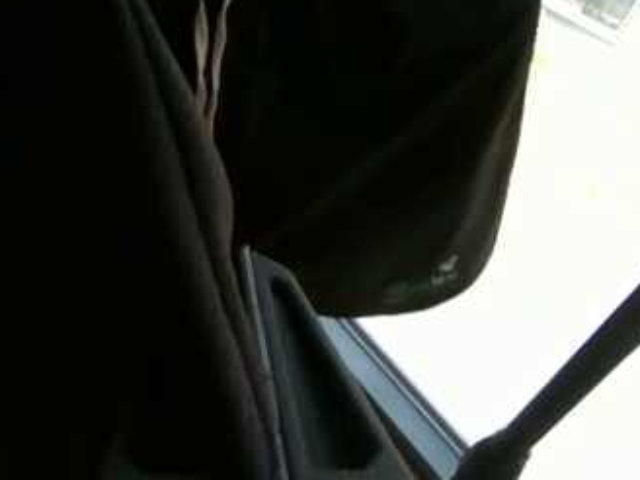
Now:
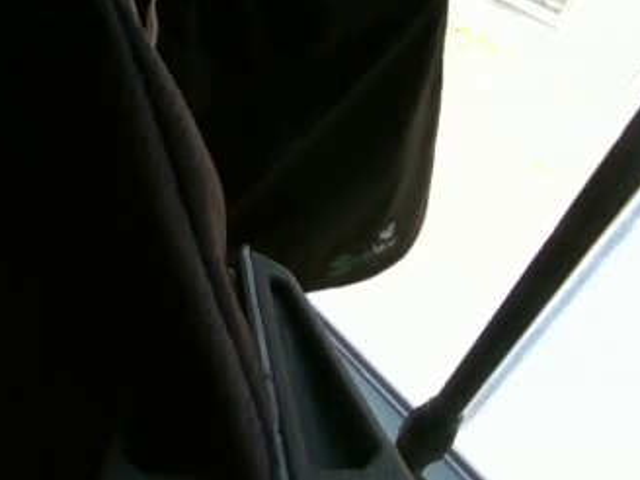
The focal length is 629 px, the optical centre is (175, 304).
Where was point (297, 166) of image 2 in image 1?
[361, 188]
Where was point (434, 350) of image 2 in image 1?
[476, 374]
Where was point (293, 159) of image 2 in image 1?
[358, 180]
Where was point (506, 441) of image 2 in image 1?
[547, 472]
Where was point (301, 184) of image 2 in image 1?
[364, 205]
